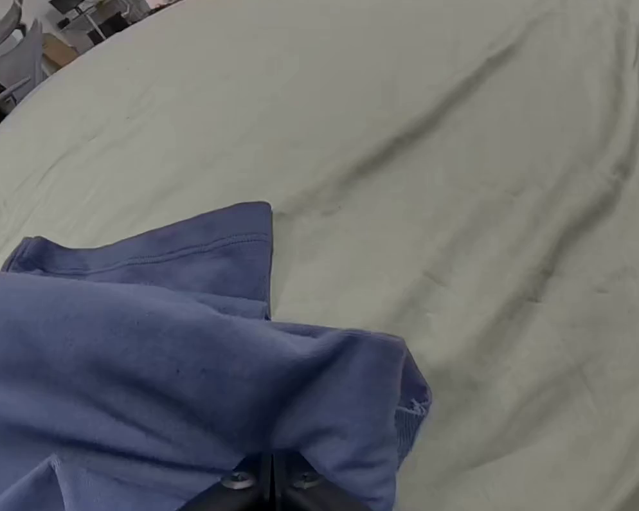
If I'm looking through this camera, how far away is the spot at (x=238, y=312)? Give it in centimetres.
About 13.7 cm.
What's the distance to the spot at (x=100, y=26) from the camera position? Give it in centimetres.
That's 436.0 cm.
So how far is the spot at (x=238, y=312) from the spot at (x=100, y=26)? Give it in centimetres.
My estimate is 652.2 cm.
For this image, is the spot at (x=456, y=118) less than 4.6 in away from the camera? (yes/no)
no
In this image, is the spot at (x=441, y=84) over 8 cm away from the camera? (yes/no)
yes
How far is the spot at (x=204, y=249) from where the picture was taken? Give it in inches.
Estimated at 5.9 in.
